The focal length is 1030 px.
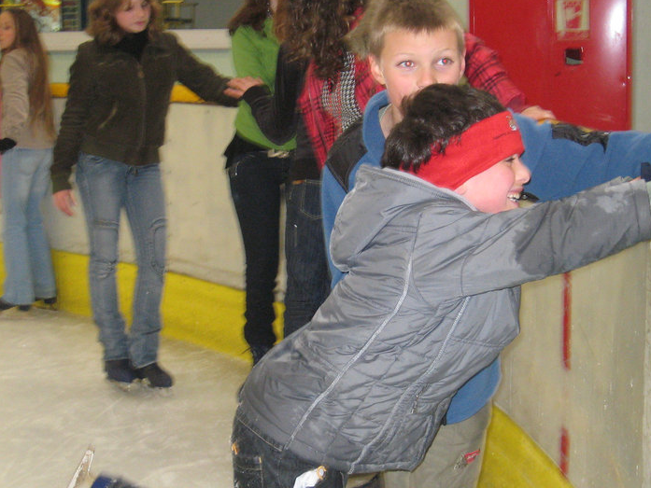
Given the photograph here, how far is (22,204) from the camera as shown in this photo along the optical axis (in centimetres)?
456

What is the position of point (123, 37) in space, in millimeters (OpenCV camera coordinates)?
(-642, -657, 3266)

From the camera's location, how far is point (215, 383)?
3.64 metres

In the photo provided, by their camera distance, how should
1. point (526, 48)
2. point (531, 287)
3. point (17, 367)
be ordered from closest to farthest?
point (531, 287) < point (17, 367) < point (526, 48)

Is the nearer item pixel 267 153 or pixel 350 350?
pixel 350 350

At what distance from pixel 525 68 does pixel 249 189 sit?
3.18m

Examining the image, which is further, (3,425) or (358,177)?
(3,425)

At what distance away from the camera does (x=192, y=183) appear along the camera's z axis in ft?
13.8

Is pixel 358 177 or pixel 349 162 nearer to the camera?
pixel 358 177

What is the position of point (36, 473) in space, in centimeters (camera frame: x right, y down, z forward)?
(-81, 64, 285)

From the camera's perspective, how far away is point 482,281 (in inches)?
52.1

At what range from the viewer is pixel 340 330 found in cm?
141

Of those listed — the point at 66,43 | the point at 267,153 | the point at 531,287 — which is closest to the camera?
the point at 531,287

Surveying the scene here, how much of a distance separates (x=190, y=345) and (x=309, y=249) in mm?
1759

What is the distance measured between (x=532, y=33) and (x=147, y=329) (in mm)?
3109

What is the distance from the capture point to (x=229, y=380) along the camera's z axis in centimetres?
368

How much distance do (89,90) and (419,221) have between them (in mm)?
2191

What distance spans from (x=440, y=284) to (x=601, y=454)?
744 millimetres

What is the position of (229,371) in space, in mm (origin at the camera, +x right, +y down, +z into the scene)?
(-354, 471, 3782)

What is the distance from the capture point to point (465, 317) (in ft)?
4.58

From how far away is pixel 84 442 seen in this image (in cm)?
307

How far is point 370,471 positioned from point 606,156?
0.58 m

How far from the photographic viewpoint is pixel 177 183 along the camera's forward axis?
14.0ft
